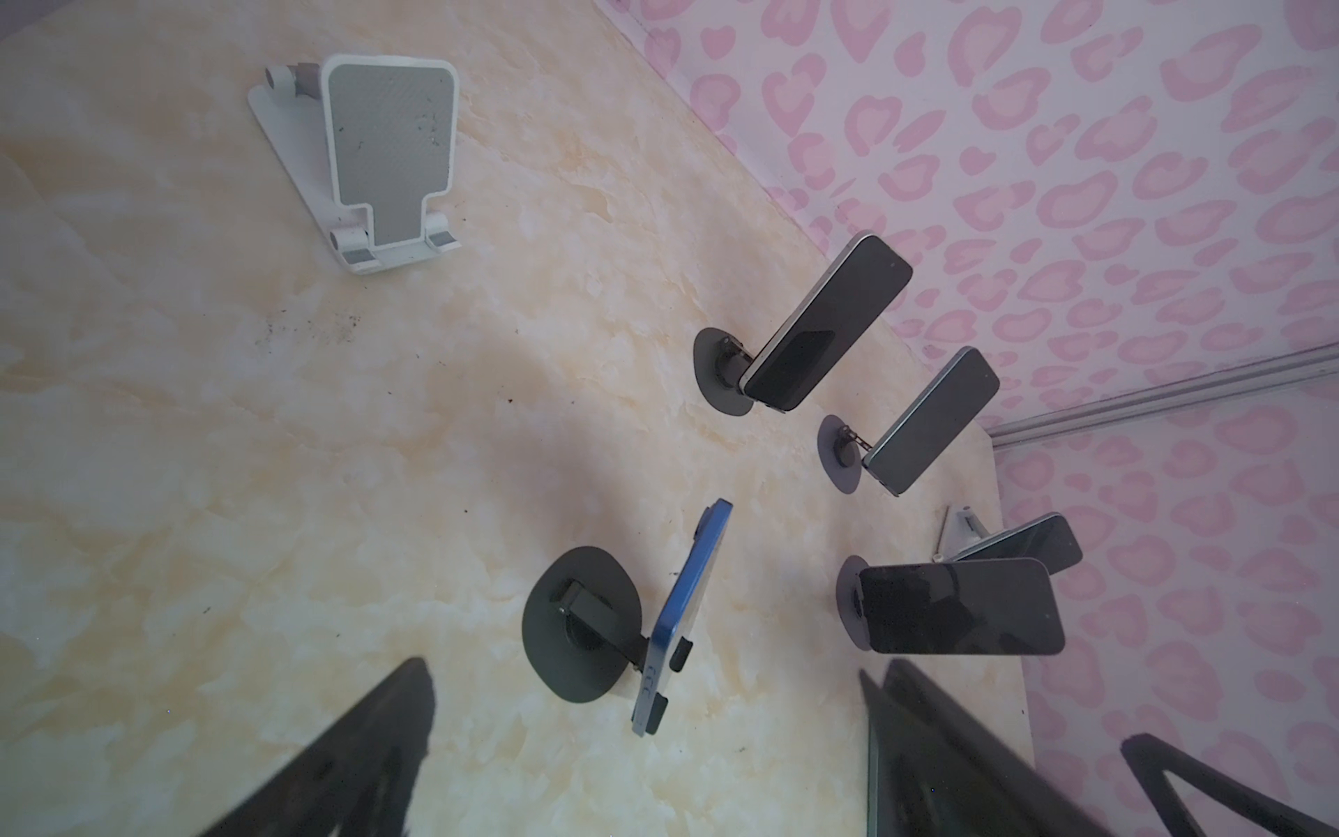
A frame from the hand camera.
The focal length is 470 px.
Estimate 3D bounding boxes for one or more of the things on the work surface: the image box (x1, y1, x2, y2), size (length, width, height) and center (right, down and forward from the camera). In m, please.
white phone stand: [248, 55, 461, 274]; [0.118, 0.062, 0.097]; [-0.165, -0.146, 0.241] m

